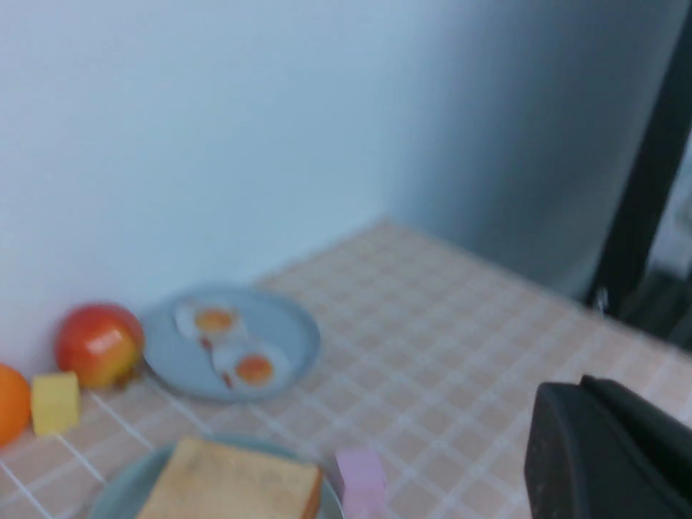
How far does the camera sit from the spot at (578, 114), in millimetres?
1387 mm
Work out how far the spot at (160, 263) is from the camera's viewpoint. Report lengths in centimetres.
66.4 cm
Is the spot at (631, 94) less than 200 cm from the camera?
yes
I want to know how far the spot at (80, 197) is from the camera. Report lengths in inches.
22.1 in
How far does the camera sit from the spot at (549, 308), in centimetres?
84.7 cm
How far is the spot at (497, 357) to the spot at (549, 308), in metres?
0.153 m
